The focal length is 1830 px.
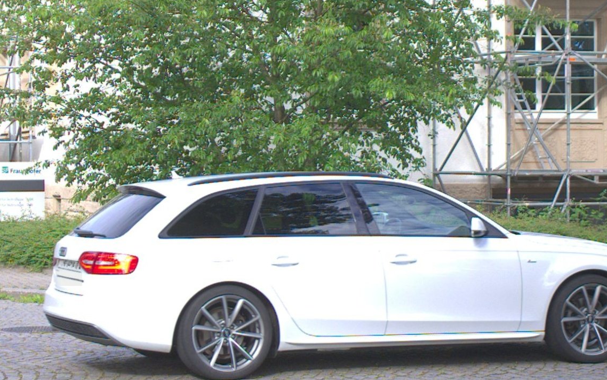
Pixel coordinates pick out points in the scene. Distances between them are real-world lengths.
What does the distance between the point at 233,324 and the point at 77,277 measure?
3.67ft

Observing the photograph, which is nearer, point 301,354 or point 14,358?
point 301,354

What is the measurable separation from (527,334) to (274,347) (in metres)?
1.97

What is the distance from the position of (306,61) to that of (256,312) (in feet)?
49.4

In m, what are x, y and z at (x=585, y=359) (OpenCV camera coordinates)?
(2.13, 1.26, 13.88)

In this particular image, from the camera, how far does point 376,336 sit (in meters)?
12.8

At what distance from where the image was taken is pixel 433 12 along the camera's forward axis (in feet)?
87.5

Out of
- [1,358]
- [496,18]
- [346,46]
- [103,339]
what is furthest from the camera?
[496,18]

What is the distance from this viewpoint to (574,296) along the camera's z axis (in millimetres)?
13378

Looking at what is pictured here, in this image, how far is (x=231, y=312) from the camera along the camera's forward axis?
40.9 ft

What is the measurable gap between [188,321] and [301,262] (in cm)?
91

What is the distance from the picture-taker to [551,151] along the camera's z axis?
33960 mm

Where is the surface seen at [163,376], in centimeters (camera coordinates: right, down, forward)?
(-94, 125, 1229)

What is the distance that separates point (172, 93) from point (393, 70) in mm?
3469

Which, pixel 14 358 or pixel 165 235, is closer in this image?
pixel 165 235

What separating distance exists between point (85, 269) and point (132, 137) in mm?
15080

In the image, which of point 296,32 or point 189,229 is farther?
point 296,32

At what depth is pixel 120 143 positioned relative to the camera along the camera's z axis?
88.0 ft

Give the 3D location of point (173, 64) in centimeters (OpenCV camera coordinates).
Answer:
(-184, -176, 2579)

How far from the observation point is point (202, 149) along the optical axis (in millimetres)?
28429

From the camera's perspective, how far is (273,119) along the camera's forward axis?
85.6 ft

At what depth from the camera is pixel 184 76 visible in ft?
86.3

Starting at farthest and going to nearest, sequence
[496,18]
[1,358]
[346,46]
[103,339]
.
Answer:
[496,18]
[346,46]
[1,358]
[103,339]
